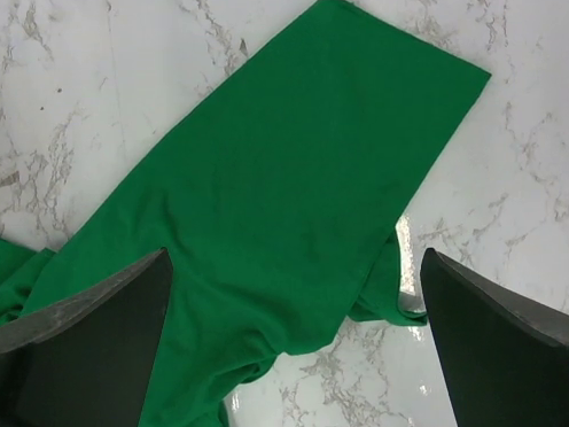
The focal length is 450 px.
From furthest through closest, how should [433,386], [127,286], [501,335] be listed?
1. [433,386]
2. [127,286]
3. [501,335]

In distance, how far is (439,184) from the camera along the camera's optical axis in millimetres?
348

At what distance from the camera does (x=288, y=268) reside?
369mm

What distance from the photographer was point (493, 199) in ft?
1.13

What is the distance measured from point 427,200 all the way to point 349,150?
73mm

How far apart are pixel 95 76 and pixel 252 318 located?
243 mm

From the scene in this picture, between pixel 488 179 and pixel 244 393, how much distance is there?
0.27 meters

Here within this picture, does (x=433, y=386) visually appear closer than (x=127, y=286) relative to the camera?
No

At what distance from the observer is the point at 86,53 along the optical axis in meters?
0.38

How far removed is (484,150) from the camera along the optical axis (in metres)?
0.34

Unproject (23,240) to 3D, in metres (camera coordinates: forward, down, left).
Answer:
(0.403, 0.024, 0.231)

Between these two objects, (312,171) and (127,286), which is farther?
(312,171)

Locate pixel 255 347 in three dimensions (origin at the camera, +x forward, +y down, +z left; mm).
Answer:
(362, 107, 23)

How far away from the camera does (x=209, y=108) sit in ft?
1.21

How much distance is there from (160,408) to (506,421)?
0.33 metres

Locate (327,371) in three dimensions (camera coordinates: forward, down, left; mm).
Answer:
(374, 131, -36)

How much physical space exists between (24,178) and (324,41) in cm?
28.5

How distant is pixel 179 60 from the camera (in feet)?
1.22

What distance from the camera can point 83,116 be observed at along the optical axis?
386 mm

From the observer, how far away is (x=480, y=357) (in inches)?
4.00

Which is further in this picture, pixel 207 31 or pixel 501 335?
pixel 207 31

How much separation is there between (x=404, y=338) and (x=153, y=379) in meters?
0.21

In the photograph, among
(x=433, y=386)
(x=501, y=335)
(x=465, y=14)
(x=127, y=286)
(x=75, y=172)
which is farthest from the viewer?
(x=75, y=172)
